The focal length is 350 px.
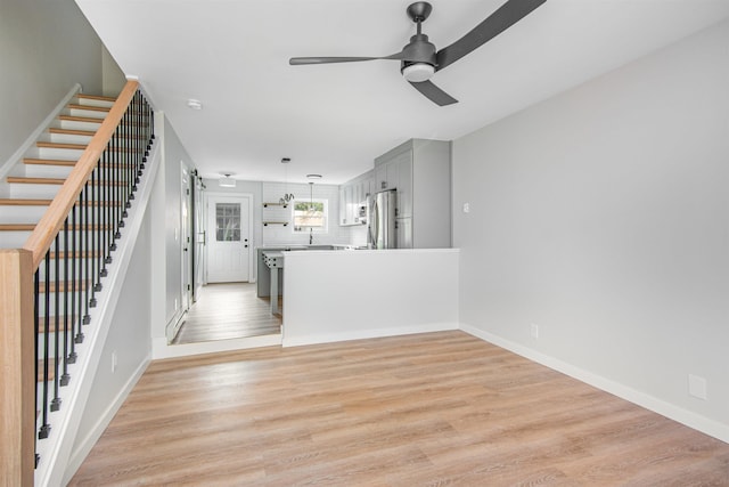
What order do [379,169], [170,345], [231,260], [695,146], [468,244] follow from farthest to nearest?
[231,260]
[379,169]
[468,244]
[170,345]
[695,146]

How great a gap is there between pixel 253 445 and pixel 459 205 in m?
3.48

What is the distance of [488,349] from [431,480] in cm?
219

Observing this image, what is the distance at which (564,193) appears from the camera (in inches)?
120

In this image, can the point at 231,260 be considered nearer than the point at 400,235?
No

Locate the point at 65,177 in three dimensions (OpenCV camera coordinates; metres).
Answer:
(-2.53, -0.56, 2.99)

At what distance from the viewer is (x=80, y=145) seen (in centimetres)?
320

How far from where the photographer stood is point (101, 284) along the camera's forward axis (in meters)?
2.13

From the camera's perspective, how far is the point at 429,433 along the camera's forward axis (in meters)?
2.12

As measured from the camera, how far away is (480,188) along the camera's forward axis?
4.09 meters

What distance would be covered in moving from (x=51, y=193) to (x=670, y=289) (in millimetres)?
4594

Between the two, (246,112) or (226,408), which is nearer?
(226,408)

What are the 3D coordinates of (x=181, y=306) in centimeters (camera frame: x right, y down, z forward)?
(-230, 79, 446)

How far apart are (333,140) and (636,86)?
315 centimetres

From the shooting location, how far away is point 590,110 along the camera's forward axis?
2.83 m

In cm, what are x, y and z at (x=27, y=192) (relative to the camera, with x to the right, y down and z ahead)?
(-266, -40, 280)

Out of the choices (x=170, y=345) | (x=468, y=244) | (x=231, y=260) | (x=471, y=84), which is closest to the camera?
(x=471, y=84)

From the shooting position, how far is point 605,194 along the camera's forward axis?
8.93 feet

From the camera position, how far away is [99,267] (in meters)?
2.13

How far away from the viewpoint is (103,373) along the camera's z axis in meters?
2.15

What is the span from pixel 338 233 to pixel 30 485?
7490mm

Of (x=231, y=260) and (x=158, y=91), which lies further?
(x=231, y=260)

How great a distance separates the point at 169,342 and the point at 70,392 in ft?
6.39
